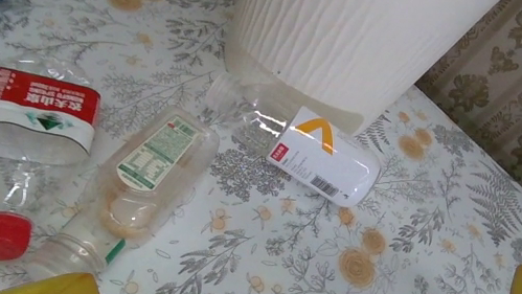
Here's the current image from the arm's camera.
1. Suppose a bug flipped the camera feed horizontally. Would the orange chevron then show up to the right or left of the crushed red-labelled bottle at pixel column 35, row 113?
left
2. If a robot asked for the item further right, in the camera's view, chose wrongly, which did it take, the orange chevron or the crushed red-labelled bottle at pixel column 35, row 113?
the crushed red-labelled bottle
